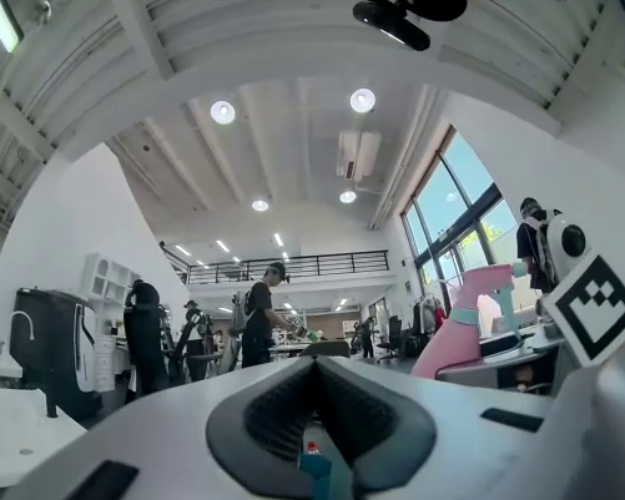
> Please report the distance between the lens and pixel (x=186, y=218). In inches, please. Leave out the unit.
285.1
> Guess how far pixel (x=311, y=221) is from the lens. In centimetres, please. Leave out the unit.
711.2
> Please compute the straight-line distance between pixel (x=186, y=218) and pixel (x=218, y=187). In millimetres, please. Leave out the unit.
2320
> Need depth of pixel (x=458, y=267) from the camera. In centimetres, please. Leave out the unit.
358.7
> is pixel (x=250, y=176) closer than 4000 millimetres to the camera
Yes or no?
no
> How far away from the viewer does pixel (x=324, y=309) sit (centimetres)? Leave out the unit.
770.7
